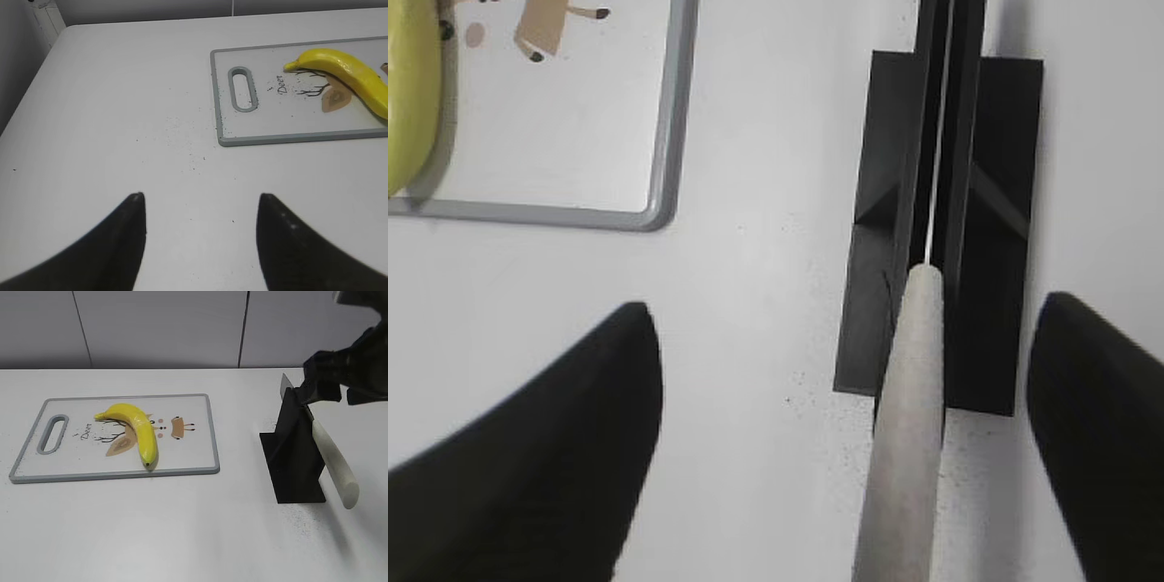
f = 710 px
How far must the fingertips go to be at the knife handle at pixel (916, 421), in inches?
2.5
